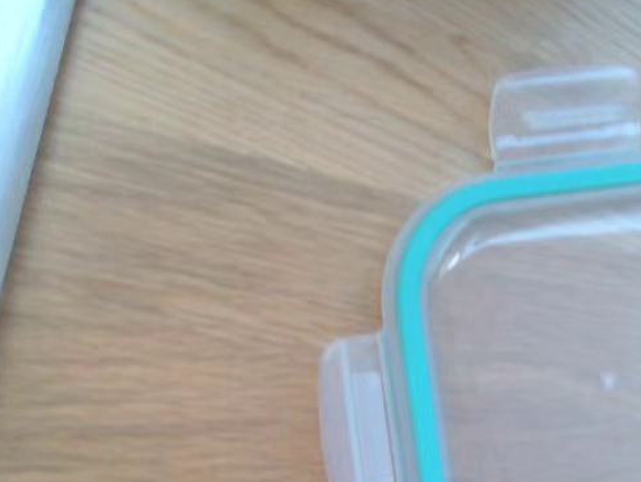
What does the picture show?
A clear plastic lid with a turquoise seal and side flaps is partly in view on a wooden surface.

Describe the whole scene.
A light brown wood-grain surface fills most of the slightly blurry view. On the right is part of a clear plastic lid with rounded corners, a turquoise seal and clip flaps. A pale, smooth edge of something else shows at the upper left.

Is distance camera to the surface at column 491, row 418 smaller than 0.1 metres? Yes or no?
No

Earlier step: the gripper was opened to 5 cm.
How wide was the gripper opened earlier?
5 cm

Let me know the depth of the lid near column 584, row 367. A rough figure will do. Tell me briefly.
It's 0.23 metres away.

